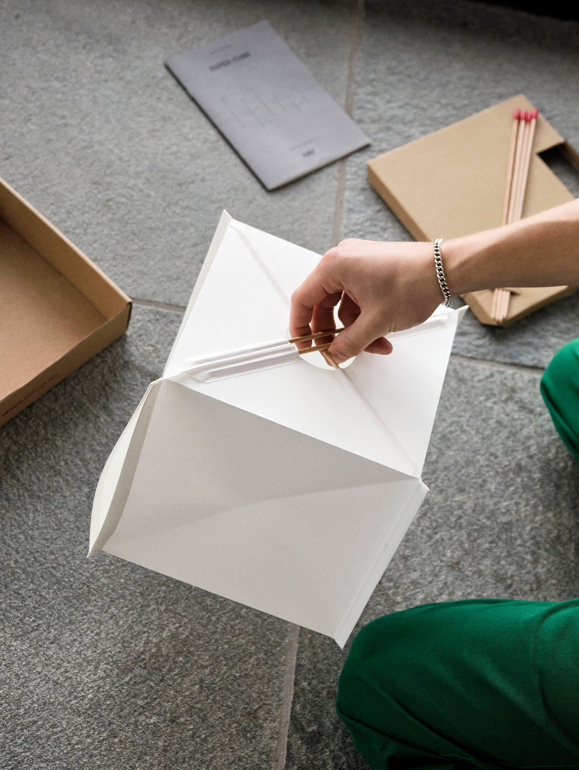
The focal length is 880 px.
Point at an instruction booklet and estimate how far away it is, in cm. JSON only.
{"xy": [267, 104], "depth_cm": 105.3}
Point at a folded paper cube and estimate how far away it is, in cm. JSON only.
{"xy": [274, 450], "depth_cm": 70.4}
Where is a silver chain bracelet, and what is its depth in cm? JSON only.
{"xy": [441, 272], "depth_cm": 73.3}
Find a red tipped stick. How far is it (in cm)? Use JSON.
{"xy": [515, 189], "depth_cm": 100.4}
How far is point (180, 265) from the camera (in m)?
0.981
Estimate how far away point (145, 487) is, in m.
0.717
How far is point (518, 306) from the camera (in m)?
0.978
